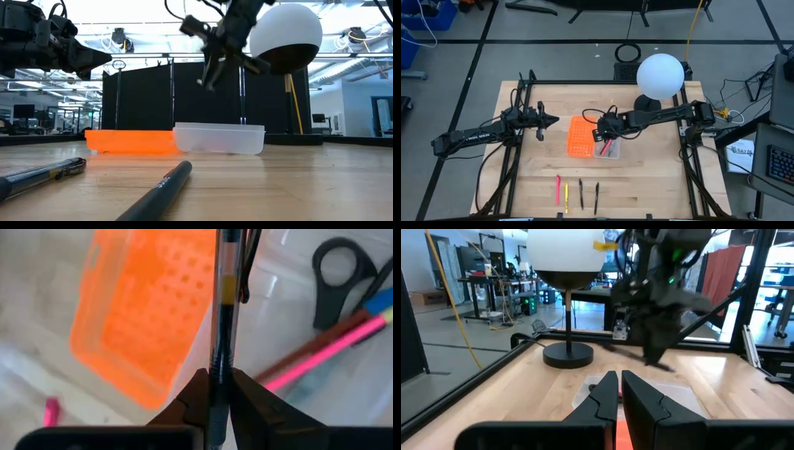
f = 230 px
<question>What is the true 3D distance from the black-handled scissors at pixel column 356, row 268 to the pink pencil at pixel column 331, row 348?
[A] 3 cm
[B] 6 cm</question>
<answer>B</answer>
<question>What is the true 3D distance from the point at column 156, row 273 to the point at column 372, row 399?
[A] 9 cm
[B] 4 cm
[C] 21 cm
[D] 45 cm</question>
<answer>C</answer>
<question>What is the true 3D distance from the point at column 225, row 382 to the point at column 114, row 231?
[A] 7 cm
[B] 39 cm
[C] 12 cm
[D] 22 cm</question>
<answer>D</answer>
